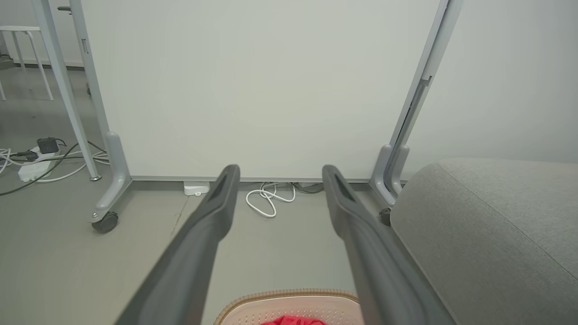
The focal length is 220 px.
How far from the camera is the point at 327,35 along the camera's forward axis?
62.3 cm

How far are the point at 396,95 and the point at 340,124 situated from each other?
212mm

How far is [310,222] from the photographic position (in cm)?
78.1

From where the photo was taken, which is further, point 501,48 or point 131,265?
point 501,48

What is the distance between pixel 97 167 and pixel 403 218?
1.176m

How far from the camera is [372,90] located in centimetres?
72.3

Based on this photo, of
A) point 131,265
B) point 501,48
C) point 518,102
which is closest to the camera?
point 131,265

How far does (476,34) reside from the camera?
657mm

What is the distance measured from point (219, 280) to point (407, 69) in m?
0.836

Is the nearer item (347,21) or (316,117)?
(347,21)

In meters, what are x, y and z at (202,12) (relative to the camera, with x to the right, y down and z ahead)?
(-0.220, -0.368, 0.557)

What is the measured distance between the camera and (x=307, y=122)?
0.751 m

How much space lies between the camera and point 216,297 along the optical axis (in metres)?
0.526

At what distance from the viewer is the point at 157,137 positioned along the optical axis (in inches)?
27.97

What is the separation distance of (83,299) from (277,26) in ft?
2.709

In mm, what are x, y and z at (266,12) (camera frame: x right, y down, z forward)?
(-58, -378, 576)

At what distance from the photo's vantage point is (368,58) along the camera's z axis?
2.204 ft
